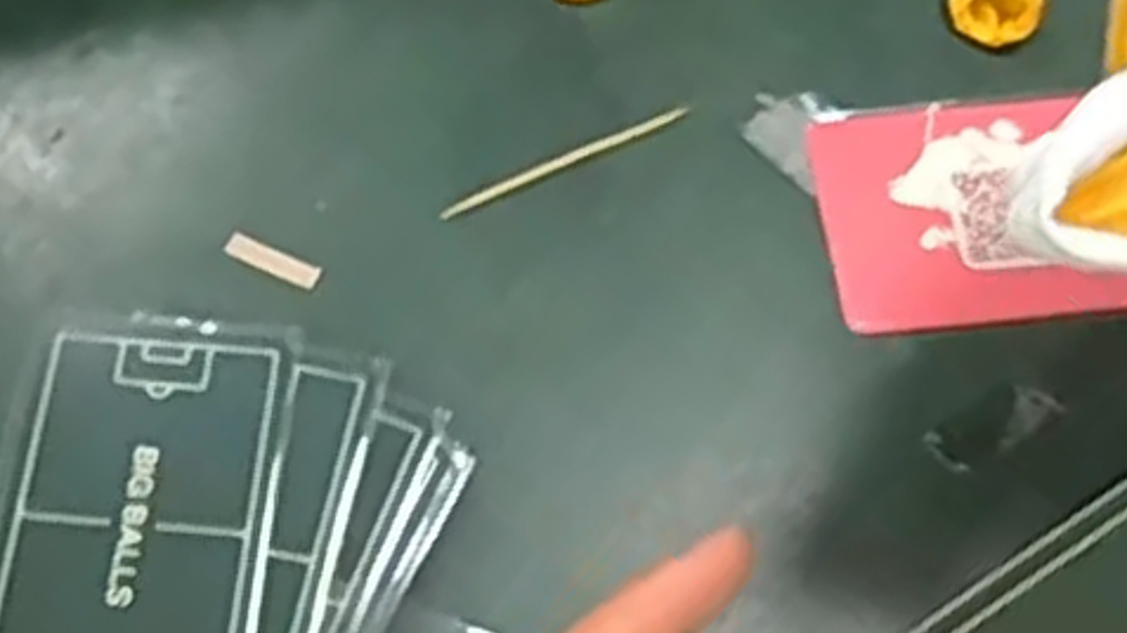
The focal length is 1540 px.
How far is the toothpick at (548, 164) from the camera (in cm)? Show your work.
Edges: (441, 214), (688, 109)
True size ~ 6.2 cm
Apparent size = sqrt((688 - 441)**2 + (214 - 109)**2) = 268 px
Distance from the camera = focal length * true size / apparent size = 1540 * 6.2 / 268 = 35.6 cm
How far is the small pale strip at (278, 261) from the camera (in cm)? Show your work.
Edges: (224, 242), (319, 283)
True size ~ 2.3 cm
Apparent size = sqrt((319 - 224)**2 + (283 - 242)**2) = 103 px
Distance from the camera = focal length * true size / apparent size = 1540 * 2.3 / 103 = 34.4 cm
